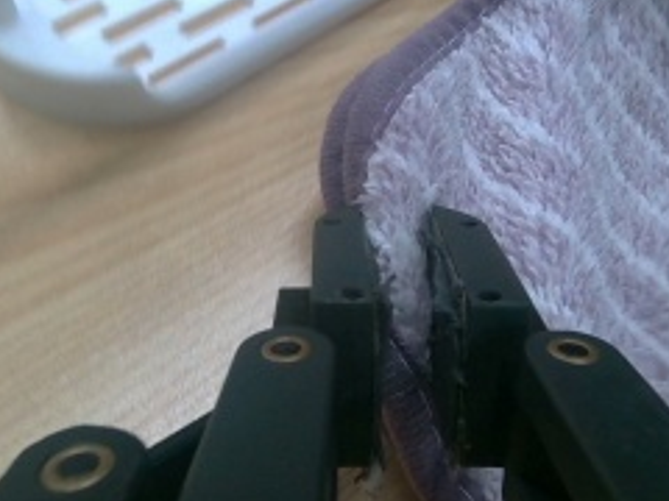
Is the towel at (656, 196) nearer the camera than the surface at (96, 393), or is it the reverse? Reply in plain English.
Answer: The surface at (96, 393), I think.
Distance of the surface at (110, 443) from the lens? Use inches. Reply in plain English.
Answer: The surface at (110, 443) sits about 2.5 inches away.
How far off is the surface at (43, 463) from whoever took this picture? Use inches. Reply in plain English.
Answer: Approximately 2.4 inches.
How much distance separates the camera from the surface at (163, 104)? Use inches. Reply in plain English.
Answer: The surface at (163, 104) sits about 5.4 inches away.
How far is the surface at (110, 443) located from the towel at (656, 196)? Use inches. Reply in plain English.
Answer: Best guess: 5.2 inches.
